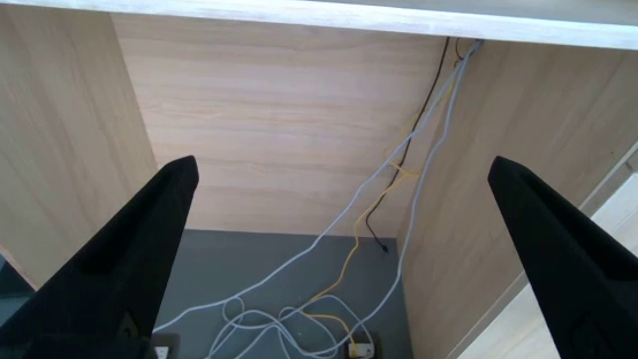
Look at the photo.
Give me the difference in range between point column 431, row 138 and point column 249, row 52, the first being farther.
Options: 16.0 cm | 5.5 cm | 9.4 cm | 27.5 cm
16.0 cm
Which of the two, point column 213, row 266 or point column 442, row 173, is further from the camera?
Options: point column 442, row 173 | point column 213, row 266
point column 213, row 266
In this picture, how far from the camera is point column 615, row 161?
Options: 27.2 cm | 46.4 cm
46.4 cm
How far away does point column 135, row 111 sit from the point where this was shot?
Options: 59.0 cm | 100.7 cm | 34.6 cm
100.7 cm
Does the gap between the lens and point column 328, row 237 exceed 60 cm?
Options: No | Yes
Yes
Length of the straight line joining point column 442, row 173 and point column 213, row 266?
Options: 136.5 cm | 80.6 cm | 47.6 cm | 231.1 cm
80.6 cm
